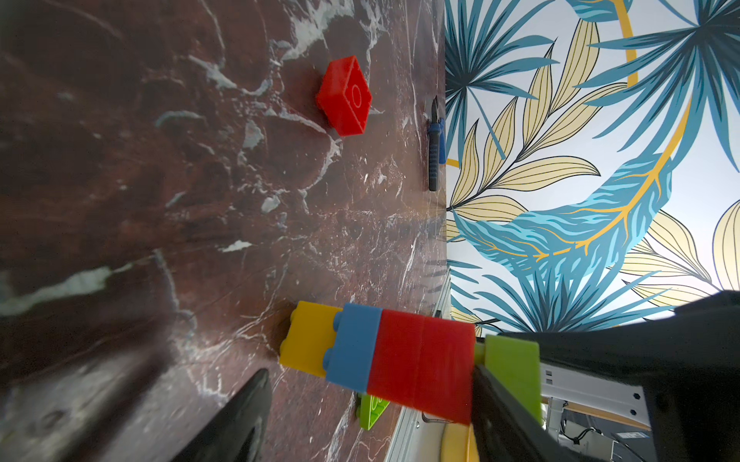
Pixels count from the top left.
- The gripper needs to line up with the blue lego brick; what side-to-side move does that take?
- 0.4 in left
